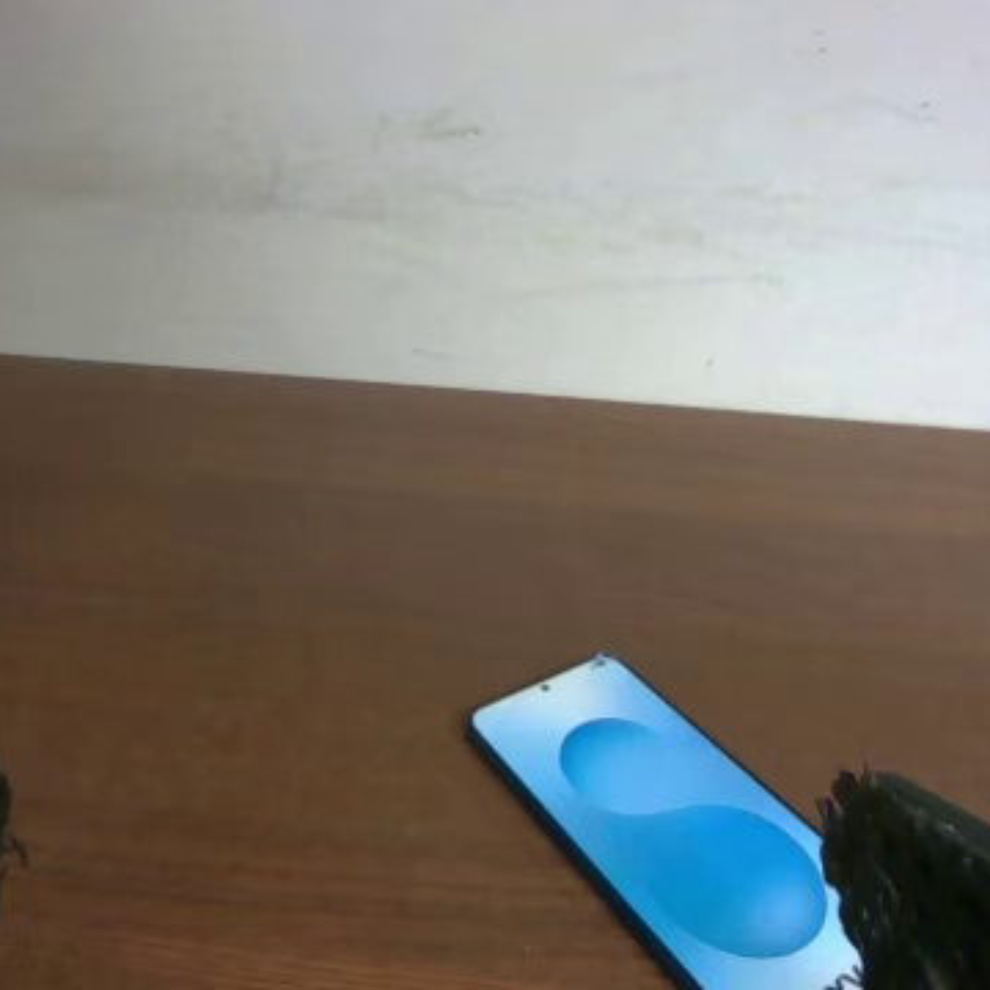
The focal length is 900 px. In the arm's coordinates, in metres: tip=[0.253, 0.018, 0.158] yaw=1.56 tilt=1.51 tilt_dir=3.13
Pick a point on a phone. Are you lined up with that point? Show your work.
Phone: pixel (683, 837)
Spot straight below the gripper: below the picture
Gap right in the picture ≈ 0.089 m
Gap up in the picture ≈ 0.138 m
Picture right, in the arm's axes = (cos(yaw), sin(yaw)) = (cos(1.56), sin(1.56)) = (0.011, 1.000)
Picture up, in the arm's axes = (-sin(yaw), cos(yaw)) = (-1.000, 0.011)
Move = gap right × picture right + gap up × picture up = 0.089 × (0.011, 1.000) + 0.138 × (-1.000, 0.011) = (-0.137, 0.091) m
Target = tip + move = (0.253, 0.018) + (-0.137, 0.091) = (0.116, 0.109) m
Length of the move = √((-0.137)² + 0.091²) = 0.164 m
Lined up (within 0.02 m)? 0.164 ≥ 0.02, so no
